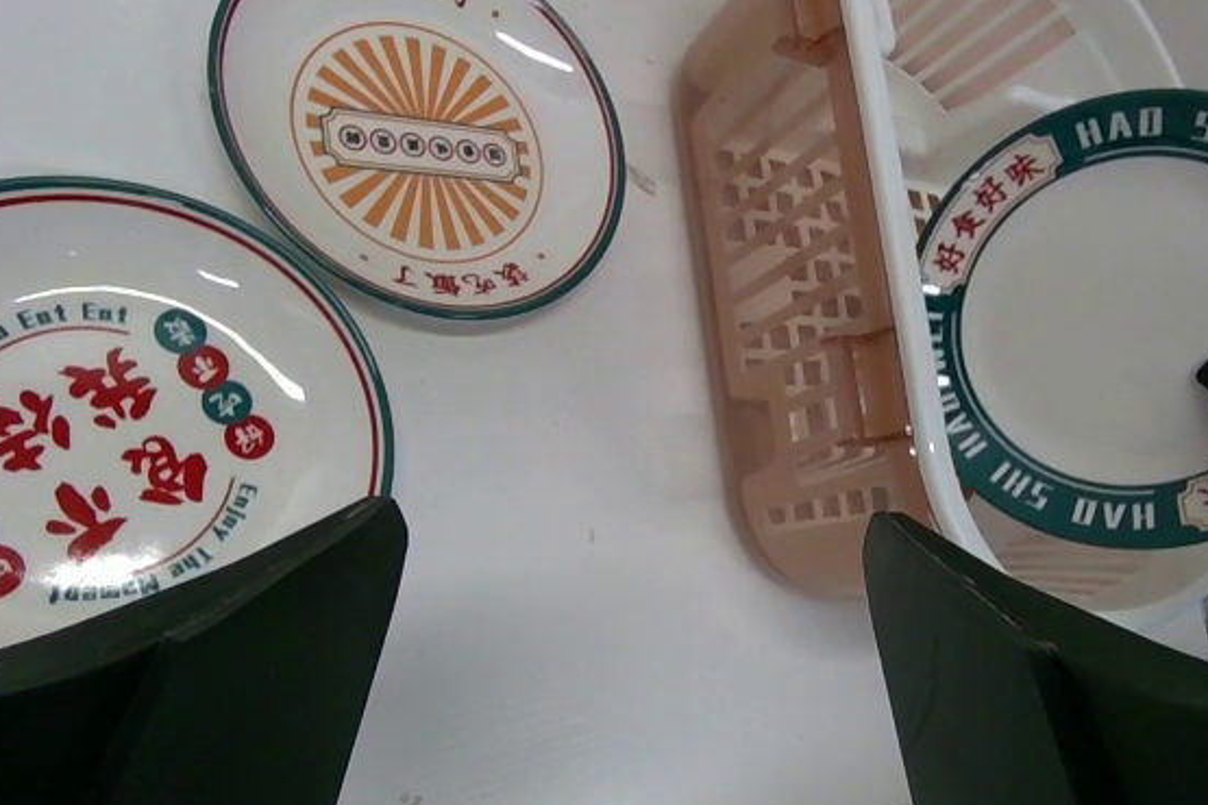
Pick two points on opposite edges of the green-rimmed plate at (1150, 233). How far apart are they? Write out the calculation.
Physical span ≈ 19.5 cm
Opposite edges: (1140, 92), (1140, 547)
Span in the image = 547 - 92 = 455 px
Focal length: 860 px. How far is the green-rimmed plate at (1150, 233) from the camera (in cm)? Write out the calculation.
Depth = focal length × physical span / span in the image = 860 × 19.5 / 455 = 36.9 cm
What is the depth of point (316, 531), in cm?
12.5
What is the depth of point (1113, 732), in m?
0.067
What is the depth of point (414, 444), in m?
0.380
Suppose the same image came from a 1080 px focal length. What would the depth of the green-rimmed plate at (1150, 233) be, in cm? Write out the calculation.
Depth = focal length × physical span / span in the image = 1080 × 19.5 / 455 = 46.3 cm
